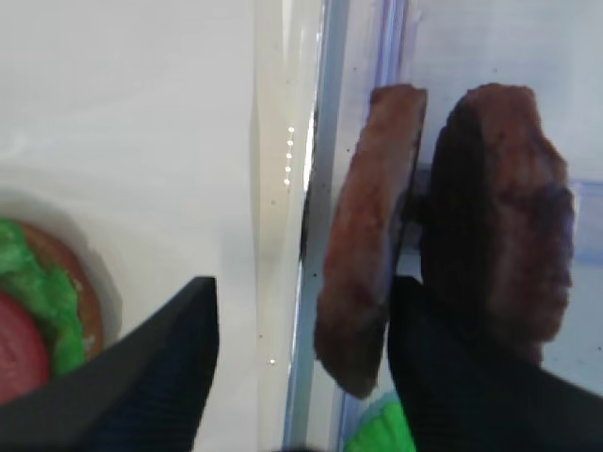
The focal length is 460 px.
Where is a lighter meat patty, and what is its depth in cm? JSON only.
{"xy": [363, 283], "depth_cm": 10.1}
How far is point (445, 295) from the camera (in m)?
0.145
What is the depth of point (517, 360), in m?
0.079
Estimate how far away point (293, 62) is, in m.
0.186
